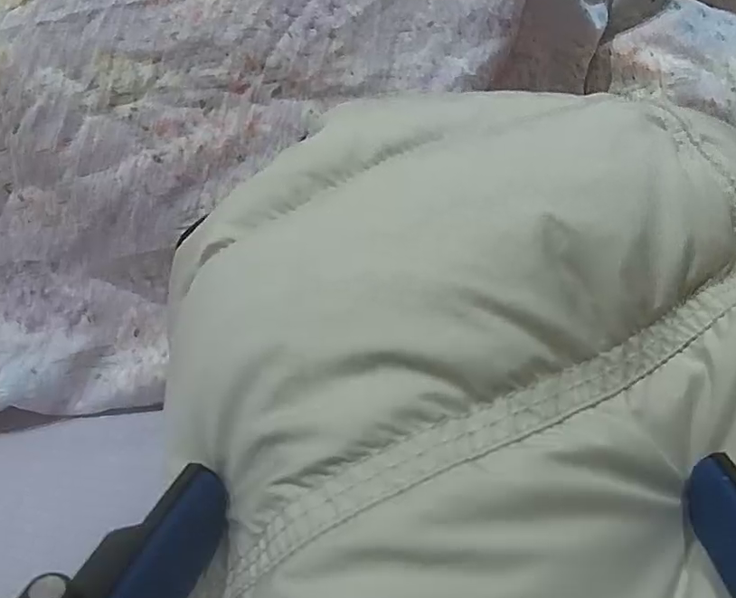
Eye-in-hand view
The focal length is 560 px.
1. Compare the depth of the spot at pixel (222, 561) and the spot at pixel (204, 117); which is closer to the camera?
the spot at pixel (222, 561)
2. Can you see whether the spot at pixel (160, 154) or the spot at pixel (399, 208) is farther from the camera?
the spot at pixel (160, 154)
3. What's the depth to the spot at pixel (608, 384)? A rough figure will do. Spell it out.
ten centimetres
